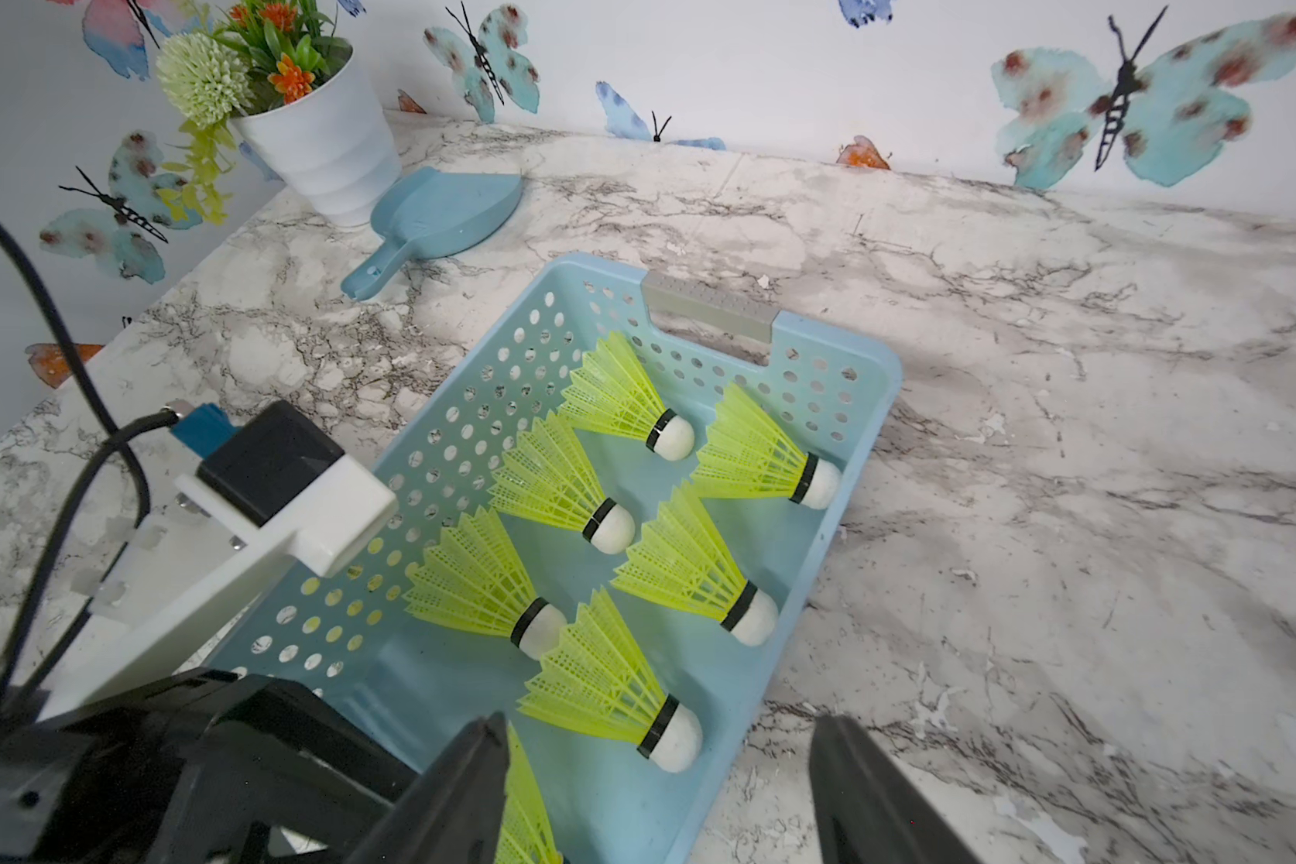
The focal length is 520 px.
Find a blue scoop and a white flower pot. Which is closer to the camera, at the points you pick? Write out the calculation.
Blue scoop: pixel (431, 219), depth ≈ 51.1 cm
White flower pot: pixel (323, 138), depth ≈ 46.1 cm
Depths: 46.1 < 51.1
Closer to the camera: white flower pot
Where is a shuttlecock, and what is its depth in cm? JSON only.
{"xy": [596, 694], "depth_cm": 24.8}
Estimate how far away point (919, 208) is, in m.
0.402
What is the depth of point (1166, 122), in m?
0.333
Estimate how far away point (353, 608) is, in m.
0.268
